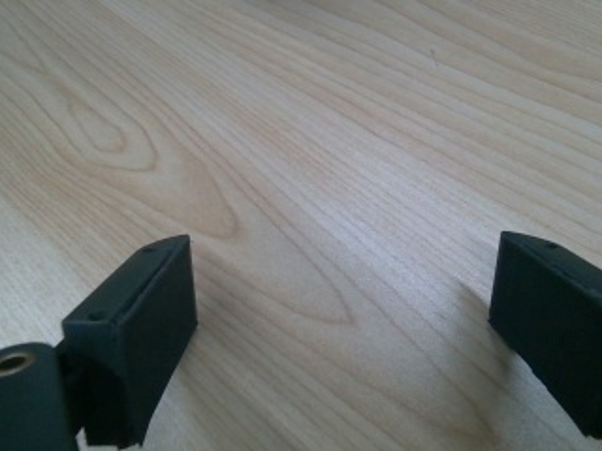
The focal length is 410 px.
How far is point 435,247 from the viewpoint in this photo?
0.113m

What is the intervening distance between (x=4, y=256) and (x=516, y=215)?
146 mm

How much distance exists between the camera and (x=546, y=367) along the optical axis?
0.073 m

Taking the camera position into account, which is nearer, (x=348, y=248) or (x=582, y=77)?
(x=348, y=248)

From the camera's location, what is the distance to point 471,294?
0.346ft

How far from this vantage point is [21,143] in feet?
0.445

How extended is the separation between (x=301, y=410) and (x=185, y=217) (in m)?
0.062

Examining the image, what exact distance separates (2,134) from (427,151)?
141 millimetres

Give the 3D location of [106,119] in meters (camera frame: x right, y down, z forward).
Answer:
(-0.066, -0.036, 0.140)

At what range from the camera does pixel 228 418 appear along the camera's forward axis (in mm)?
93

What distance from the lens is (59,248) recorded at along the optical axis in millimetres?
115

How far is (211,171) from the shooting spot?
0.419 feet

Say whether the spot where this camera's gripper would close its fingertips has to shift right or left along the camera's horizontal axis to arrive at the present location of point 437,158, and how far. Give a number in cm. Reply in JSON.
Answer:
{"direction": "right", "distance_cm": 3.2}

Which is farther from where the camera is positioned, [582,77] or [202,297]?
[582,77]

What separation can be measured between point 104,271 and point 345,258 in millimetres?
66

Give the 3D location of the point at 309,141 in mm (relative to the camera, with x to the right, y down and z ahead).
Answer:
(3, -27, 133)

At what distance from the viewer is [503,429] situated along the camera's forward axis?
0.090m

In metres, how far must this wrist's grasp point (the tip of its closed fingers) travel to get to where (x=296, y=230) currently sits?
0.015

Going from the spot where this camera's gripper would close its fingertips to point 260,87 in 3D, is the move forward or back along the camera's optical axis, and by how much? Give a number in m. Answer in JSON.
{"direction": "forward", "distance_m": 0.034}

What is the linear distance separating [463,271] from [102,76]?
0.141 m

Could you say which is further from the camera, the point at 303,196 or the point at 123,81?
the point at 123,81

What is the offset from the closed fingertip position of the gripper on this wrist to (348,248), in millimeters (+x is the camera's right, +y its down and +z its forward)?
(3, -2, 1)

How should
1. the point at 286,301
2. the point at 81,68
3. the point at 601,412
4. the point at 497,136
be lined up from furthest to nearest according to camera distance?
the point at 81,68 → the point at 497,136 → the point at 286,301 → the point at 601,412

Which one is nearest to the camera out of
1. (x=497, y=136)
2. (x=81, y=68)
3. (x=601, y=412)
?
(x=601, y=412)

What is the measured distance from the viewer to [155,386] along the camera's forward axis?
71mm

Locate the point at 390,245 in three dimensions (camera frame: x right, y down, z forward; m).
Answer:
(0.025, 0.006, 0.113)

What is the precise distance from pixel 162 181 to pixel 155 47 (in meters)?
0.066
